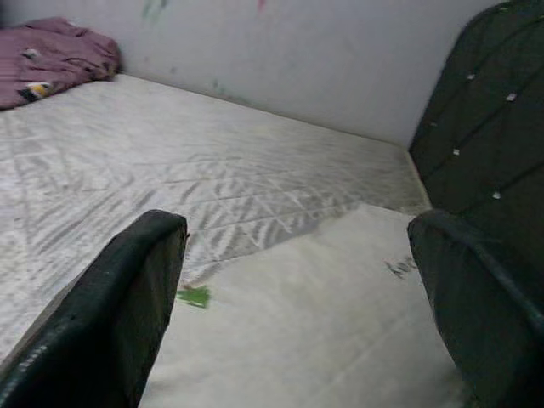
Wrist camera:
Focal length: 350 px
Q: Depth to the spot at [132, 262], please. Reply in plain English.
A: The picture puts the spot at [132, 262] at a depth of 0.069 m.
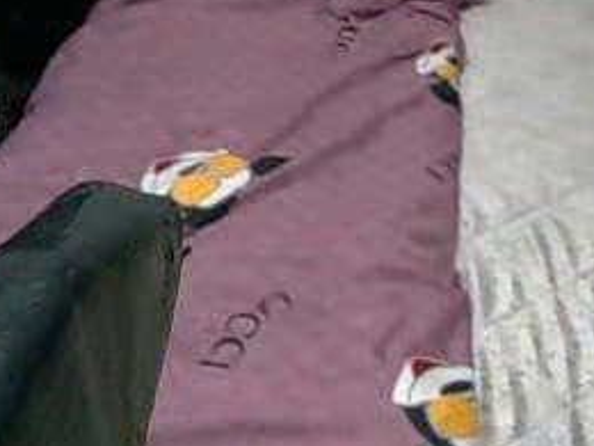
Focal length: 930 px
Q: Depth to the spot at [480, 72], please. Reply in plain English.
A: The picture puts the spot at [480, 72] at a depth of 1.056 m.
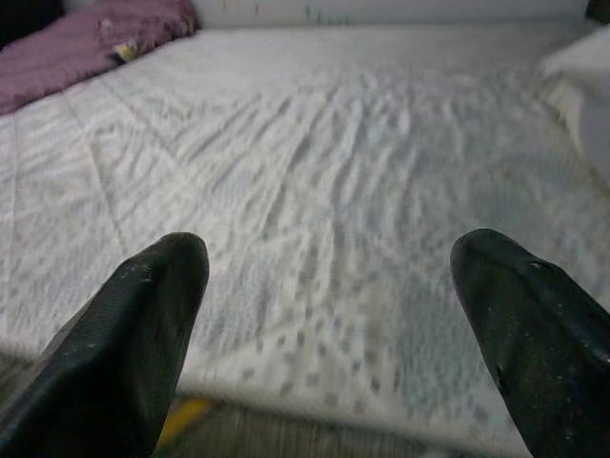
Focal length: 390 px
Q: Depth to the spot at [528, 282], please. Reply in plain English.
A: The picture puts the spot at [528, 282] at a depth of 0.070 m.
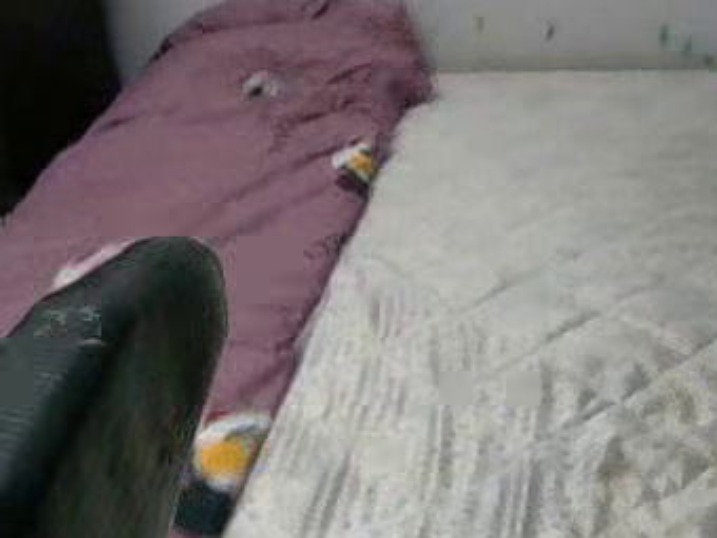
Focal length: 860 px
Q: Depth to the spot at [209, 98], please. Reply in plain English.
A: The picture puts the spot at [209, 98] at a depth of 1.220 m.
